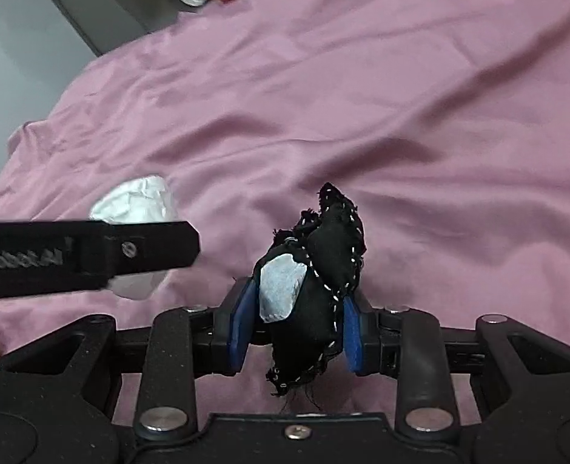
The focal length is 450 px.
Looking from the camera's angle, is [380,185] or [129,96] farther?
[129,96]

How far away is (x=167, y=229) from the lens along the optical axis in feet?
0.46

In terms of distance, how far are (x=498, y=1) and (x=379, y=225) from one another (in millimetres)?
177

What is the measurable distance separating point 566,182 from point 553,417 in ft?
0.47

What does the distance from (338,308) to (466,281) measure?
6.9 cm

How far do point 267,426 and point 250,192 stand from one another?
0.595 feet

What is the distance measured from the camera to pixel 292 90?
29.1cm

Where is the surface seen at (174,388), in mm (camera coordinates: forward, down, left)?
(68, 25, 17)

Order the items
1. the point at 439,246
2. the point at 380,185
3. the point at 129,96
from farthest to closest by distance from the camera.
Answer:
the point at 129,96 > the point at 380,185 > the point at 439,246

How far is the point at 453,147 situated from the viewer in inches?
7.85

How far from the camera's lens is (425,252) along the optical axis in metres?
0.18

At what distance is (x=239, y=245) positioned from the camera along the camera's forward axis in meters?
0.23

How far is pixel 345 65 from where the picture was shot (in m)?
0.28

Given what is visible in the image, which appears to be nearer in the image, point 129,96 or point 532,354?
point 532,354

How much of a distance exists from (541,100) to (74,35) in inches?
66.87

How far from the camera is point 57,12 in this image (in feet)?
4.51

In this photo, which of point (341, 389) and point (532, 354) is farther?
point (341, 389)

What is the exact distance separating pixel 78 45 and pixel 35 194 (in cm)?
131.9

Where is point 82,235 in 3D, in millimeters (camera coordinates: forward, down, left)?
(107, 2, 51)

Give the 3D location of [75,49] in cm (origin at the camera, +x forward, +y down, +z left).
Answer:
(147.3, -66.2, 79.7)

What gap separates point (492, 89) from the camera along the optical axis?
0.677 feet

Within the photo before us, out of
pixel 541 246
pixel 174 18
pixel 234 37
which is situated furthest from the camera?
pixel 174 18

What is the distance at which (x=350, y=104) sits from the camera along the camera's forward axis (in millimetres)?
260
